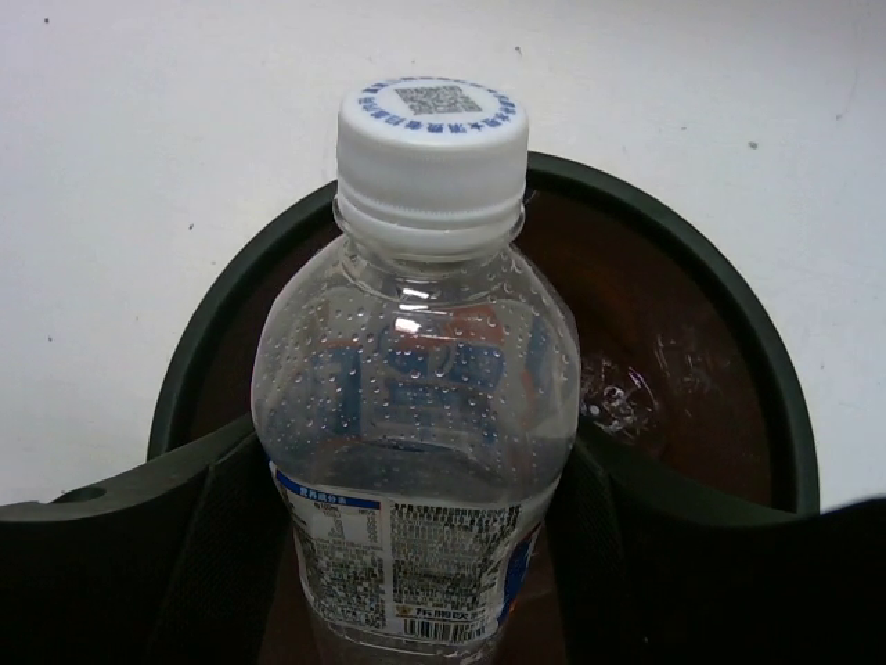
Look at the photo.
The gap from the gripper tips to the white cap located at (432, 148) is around 0.08 m.
